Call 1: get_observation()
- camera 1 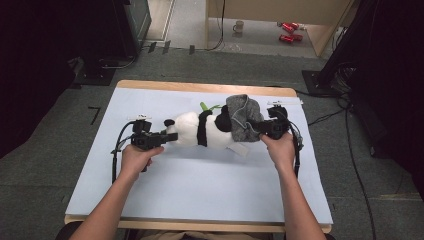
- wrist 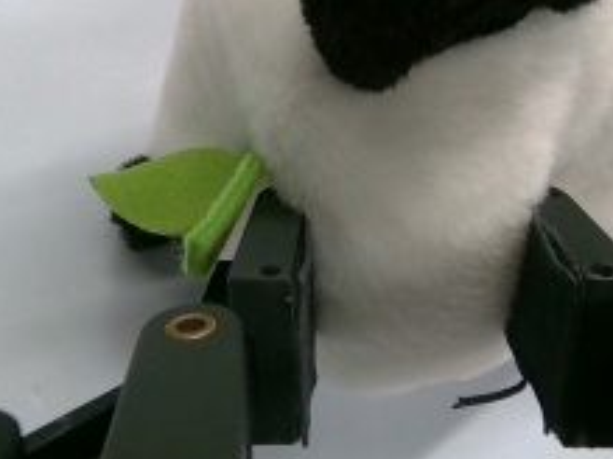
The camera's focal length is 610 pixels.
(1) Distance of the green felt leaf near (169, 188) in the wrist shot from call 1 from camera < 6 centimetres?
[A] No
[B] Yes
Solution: A
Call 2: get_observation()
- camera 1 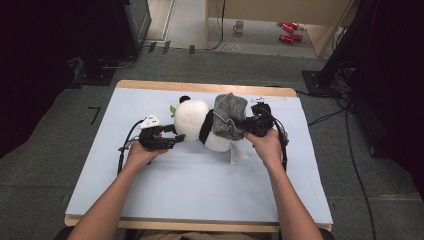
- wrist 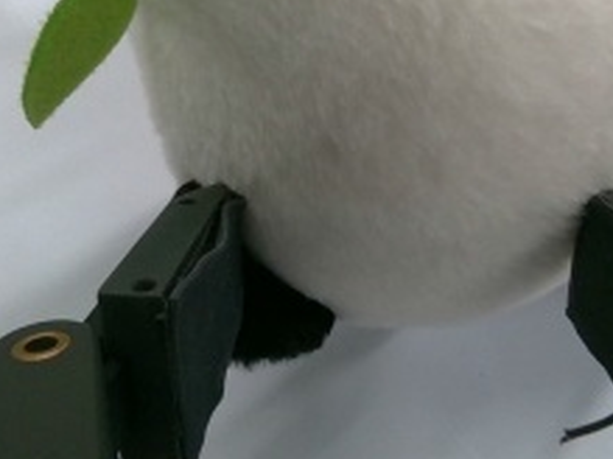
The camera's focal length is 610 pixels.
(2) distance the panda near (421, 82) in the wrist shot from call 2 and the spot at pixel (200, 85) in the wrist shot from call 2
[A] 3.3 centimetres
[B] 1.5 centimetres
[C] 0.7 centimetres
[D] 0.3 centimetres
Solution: A
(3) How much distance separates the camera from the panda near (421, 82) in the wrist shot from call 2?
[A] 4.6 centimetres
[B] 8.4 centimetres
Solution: B
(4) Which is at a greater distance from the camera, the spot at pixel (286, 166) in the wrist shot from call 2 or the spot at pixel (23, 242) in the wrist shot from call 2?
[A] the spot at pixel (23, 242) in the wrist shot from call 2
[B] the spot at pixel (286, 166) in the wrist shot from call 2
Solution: A
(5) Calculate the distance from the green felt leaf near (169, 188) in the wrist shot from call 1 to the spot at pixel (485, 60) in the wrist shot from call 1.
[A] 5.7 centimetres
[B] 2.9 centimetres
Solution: A
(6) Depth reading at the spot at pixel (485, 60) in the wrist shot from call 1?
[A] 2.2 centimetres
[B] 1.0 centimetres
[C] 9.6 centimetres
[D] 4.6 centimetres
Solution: C
